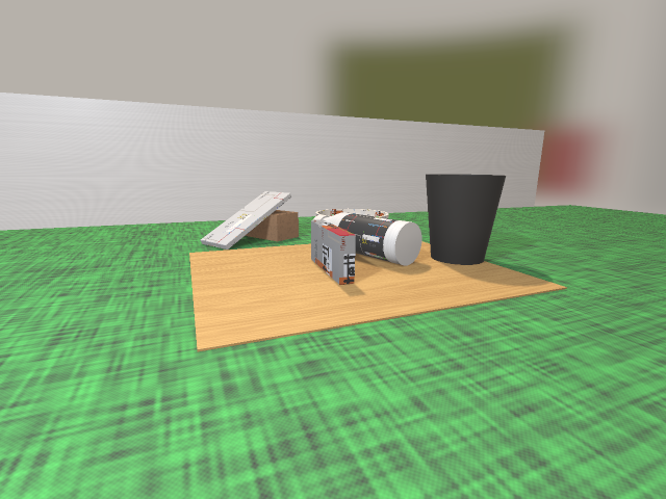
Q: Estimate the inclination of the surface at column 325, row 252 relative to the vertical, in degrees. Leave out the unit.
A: 0
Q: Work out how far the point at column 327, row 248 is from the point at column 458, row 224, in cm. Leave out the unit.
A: 13.8
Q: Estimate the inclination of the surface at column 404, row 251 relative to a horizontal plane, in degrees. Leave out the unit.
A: 90
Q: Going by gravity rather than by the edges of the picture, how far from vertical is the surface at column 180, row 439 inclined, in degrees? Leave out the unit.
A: 90
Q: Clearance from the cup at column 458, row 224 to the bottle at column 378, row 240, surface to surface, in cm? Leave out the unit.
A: 1.7
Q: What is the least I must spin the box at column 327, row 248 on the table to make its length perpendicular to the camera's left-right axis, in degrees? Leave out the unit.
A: 19
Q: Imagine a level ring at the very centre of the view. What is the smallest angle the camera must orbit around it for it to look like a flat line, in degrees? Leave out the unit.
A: 13
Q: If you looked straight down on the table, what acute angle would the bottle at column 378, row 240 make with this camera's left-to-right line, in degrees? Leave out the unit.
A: 49
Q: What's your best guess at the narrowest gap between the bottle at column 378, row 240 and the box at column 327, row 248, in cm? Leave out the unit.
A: 2.8
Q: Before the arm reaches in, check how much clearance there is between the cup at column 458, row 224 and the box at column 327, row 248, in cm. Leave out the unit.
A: 11.0
